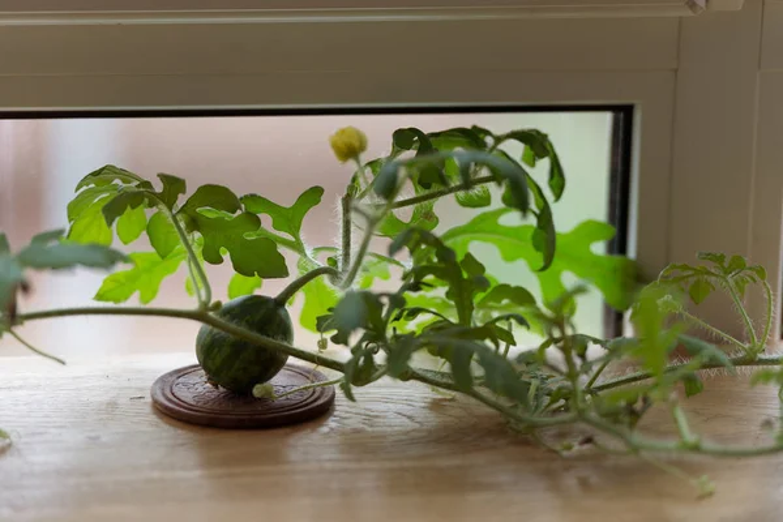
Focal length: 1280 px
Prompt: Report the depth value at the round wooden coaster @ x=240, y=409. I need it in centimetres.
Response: 66.5 centimetres

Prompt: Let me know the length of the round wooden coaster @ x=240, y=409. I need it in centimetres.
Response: 9.5 centimetres

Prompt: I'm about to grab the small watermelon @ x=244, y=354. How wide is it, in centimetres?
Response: 5.3 centimetres

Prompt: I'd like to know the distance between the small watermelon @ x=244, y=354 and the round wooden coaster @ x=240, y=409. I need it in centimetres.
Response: 2.9 centimetres

